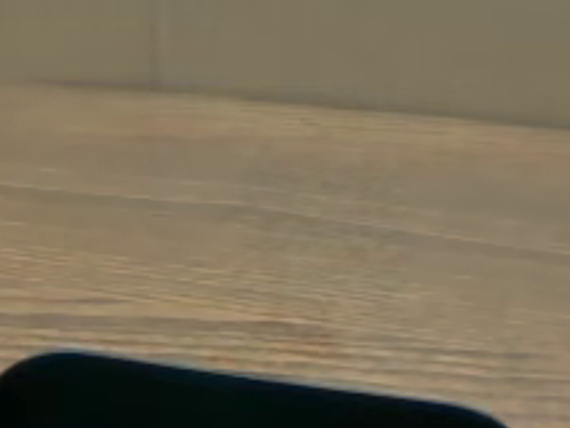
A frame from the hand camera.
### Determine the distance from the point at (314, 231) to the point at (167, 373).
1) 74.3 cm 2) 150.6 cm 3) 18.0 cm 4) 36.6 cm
3) 18.0 cm

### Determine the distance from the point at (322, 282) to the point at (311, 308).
2.4 cm

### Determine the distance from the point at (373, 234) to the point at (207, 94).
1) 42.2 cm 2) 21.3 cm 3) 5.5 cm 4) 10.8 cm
2) 21.3 cm

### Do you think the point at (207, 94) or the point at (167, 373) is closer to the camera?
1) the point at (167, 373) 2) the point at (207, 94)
1) the point at (167, 373)

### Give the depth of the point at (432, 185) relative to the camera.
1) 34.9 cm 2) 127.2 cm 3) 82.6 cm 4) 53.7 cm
4) 53.7 cm

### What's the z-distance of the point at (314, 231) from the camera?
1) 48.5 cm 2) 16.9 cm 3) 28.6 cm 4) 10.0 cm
1) 48.5 cm

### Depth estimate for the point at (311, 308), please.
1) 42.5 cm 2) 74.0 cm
1) 42.5 cm

